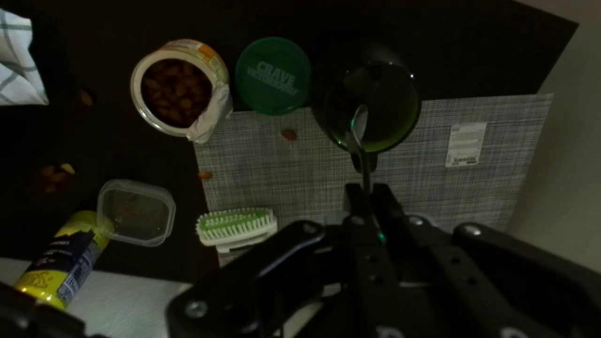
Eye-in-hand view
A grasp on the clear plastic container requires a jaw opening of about 91 mm.
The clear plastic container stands 30 mm high.
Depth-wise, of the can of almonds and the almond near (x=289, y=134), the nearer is the can of almonds.
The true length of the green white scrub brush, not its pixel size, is 102 mm.
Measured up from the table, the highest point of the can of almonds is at 61 mm.
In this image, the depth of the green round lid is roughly 381 mm.
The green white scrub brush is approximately 52 mm in width.
